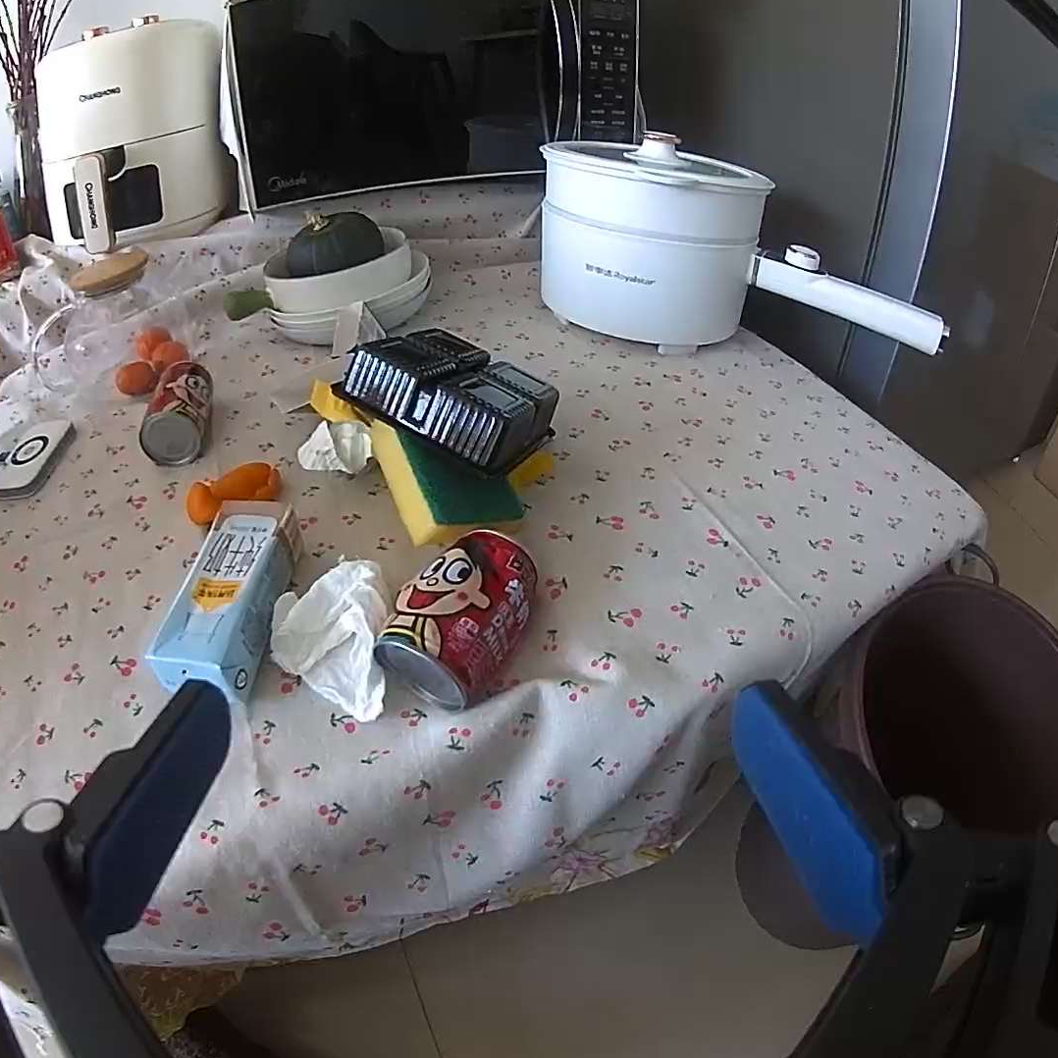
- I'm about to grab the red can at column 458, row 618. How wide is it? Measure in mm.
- About 58 millimetres
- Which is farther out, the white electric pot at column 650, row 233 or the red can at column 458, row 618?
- The white electric pot
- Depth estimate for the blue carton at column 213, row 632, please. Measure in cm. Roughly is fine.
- About 27 centimetres
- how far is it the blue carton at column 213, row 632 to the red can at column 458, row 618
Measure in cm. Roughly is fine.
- About 12 centimetres
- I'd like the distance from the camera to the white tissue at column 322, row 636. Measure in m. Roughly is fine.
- About 0.30 metres
